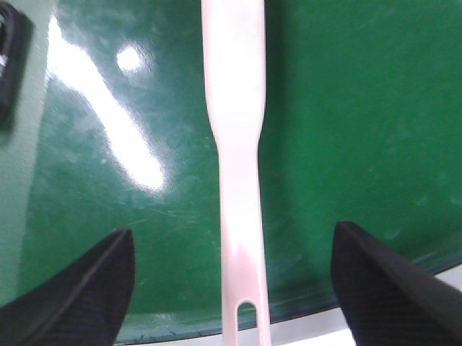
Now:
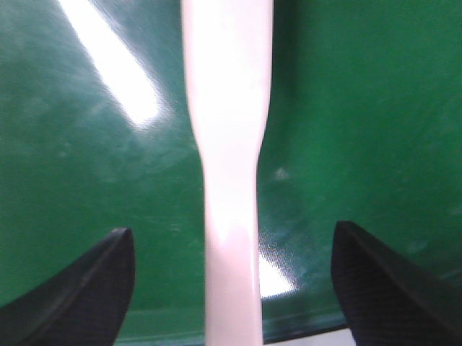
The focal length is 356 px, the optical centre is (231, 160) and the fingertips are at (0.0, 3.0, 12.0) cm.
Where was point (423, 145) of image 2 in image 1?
[387, 148]
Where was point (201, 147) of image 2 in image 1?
[217, 138]
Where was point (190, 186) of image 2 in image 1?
[204, 184]
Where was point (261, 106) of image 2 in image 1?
[258, 105]
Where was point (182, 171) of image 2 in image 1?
[199, 171]
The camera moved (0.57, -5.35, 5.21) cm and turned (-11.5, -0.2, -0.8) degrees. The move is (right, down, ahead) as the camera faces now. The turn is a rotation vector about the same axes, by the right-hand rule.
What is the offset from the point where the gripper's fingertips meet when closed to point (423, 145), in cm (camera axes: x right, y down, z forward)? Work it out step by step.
Match in image 1: (387, 148)
Lens distortion: small
With the camera's turn undone = (387, 148) rotated by (11.5, 0.2, 0.8) degrees = (393, 77)
Disparity in y = 77 − 145 = -68 px
Pixels from centre = 77 − 160 = -83 px
Depth = (focal length × move down − pixels from centre × move ahead) / disparity = (356 × (-5.35) − (-83) × 5.21) / (-68) = (-1904.6 − (-432.43)) / (-68) = -1472.17 / (-68) = 21.6 cm
Right of the camera = (x − centre x) × depth / focal length = (423 − 231) × 21.6 / 356 = 11.6 cm
Down from the camera = (y − centre y) × depth / focal length = (145 − 160) × 21.6 / 356 = -0.9 cm
From the fingertips = (right, down, depth) − fingertips = (11.6, -0.9, 21.6) − (0.0, 3.0, 12.0) = (11.6, -3.9, 9.6) cm
Between the fingers? no
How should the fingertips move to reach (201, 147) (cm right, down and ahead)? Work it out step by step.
Match in image 1: (217, 138)
Lens distortion: small
With the camera's turn undone = (217, 138) rotated by (11.5, 0.2, 0.8) degrees = (219, 64)
Disparity in y = 64 − 147 = -83 px
Pixels from centre = 64 − 160 = -96 px
Depth = (focal length × move down − pixels from centre × move ahead) / disparity = (356 × (-5.35) − (-96) × 5.21) / (-83) = (-1904.6 − (-500.16)) / (-83) = -1404.44 / (-83) = 16.9 cm
Right of the camera = (x − centre x) × depth / focal length = (201 − 231) × 16.9 / 356 = -1.4 cm
Down from the camera = (y − centre y) × depth / focal length = (147 − 160) × 16.9 / 356 = -0.6 cm
From the fingertips = (right, down, depth) − fingertips = (-1.4, -0.6, 16.9) − (0.0, 3.0, 12.0) = (-1.4, -3.6, 4.9) cm
Between the fingers? no
